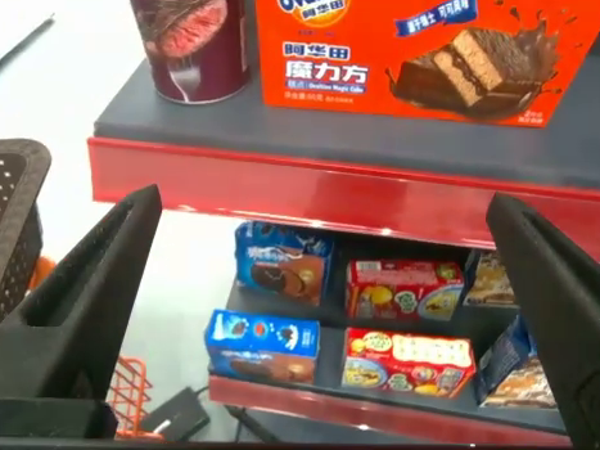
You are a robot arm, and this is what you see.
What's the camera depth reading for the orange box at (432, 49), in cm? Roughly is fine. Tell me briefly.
The orange box at (432, 49) is at a depth of 23 cm.

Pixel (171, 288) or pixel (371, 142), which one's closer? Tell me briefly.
Comparing pixel (371, 142) and pixel (171, 288), the smaller distance from the camera belongs to pixel (371, 142).

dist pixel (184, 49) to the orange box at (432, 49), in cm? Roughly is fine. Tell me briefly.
Straight-line distance, pixel (184, 49) to the orange box at (432, 49): 14 cm.

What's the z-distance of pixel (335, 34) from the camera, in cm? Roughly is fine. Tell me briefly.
From where the picture was taken, pixel (335, 34) is about 23 cm away.

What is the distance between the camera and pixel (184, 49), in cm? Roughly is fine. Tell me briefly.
The depth of pixel (184, 49) is 24 cm.

